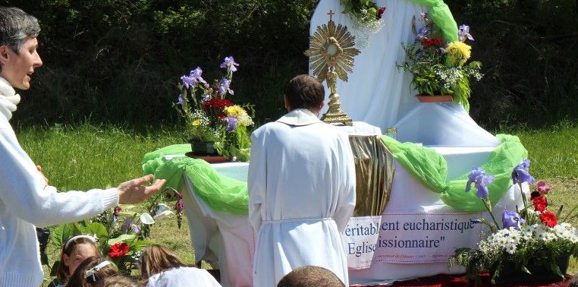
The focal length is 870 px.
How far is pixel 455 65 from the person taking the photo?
26.0 ft

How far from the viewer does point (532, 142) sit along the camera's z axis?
1278 cm

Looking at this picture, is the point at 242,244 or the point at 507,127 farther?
the point at 507,127

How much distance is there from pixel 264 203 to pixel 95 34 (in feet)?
39.1

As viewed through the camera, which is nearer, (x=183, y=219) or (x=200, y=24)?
(x=183, y=219)

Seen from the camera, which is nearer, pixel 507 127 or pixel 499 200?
pixel 499 200

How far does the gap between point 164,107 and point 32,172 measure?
11924mm

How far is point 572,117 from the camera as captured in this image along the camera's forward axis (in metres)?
14.4

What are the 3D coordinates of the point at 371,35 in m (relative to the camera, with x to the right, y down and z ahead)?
(0.75, -0.99, 7.95)

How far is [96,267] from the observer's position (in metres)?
4.49

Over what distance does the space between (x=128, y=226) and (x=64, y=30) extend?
11.2 meters

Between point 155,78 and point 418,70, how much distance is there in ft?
26.7

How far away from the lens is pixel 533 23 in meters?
16.6

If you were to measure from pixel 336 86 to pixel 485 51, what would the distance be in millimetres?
8488

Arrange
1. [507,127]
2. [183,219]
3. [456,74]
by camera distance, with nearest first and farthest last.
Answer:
[456,74]
[183,219]
[507,127]

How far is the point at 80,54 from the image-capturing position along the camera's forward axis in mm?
16016

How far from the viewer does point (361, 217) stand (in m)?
6.73

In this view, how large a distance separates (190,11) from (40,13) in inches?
108

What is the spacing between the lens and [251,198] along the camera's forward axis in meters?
5.23

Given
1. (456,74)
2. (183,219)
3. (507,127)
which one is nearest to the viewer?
(456,74)

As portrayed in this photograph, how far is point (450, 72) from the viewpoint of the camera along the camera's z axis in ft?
25.8

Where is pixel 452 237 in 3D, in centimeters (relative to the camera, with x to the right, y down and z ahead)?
(132, 76, 701)

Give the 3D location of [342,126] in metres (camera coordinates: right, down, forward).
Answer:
(0.43, -0.14, 6.94)
